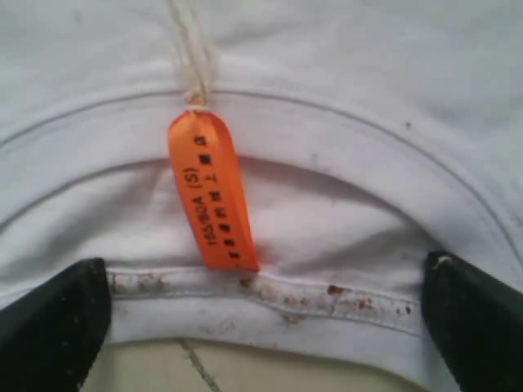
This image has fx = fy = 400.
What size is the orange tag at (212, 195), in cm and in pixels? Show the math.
Physical size ≈ 4.6 cm
Endpoints: (191, 110), (231, 268)
Apparent size = √((231 - 191)² + (268 - 110)²) = 163 px
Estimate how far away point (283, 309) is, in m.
0.125
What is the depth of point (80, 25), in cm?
10.8
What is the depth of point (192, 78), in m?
0.111
